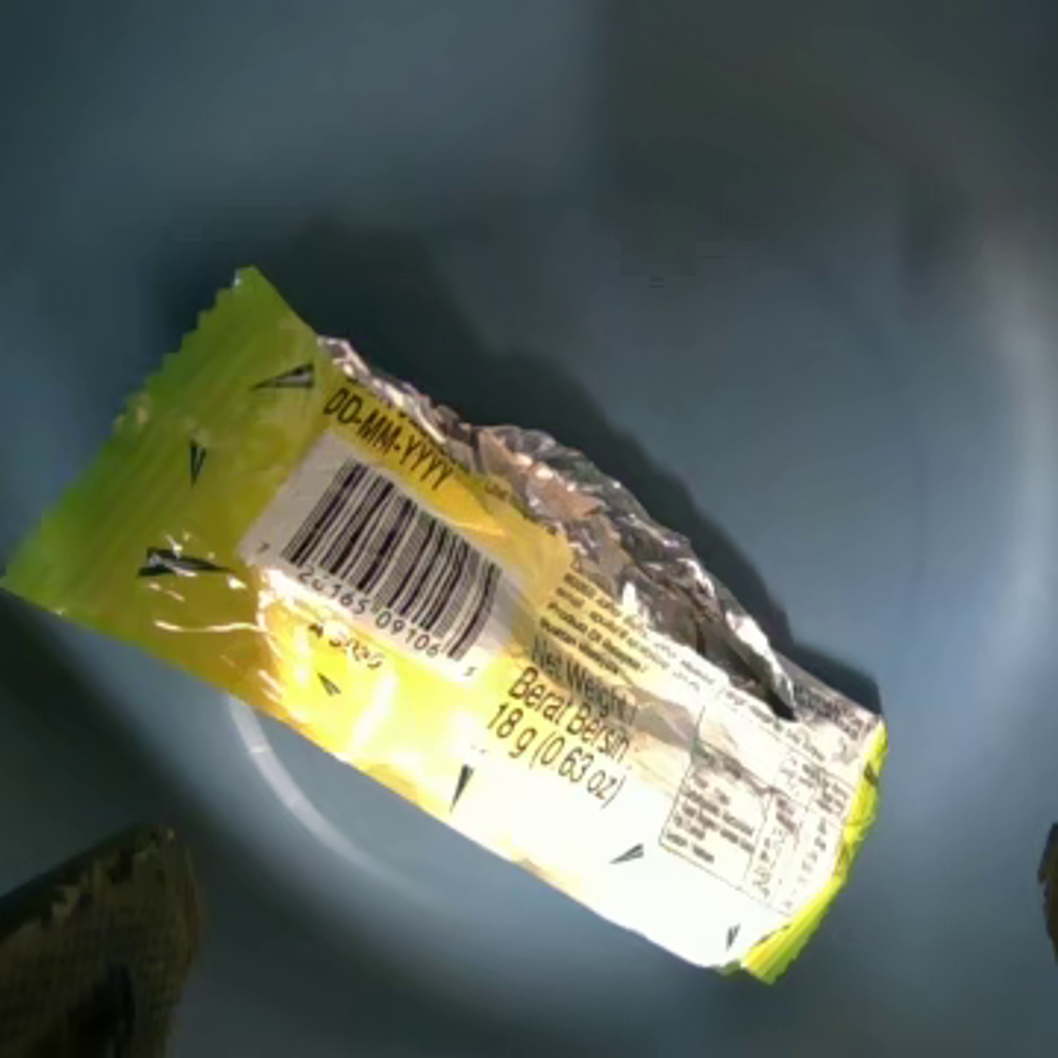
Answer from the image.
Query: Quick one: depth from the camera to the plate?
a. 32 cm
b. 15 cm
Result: b. 15 cm
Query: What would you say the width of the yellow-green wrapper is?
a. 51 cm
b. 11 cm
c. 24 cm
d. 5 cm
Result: d. 5 cm
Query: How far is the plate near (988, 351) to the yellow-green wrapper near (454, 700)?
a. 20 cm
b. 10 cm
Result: b. 10 cm
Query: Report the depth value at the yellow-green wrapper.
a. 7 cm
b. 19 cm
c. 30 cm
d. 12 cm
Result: d. 12 cm
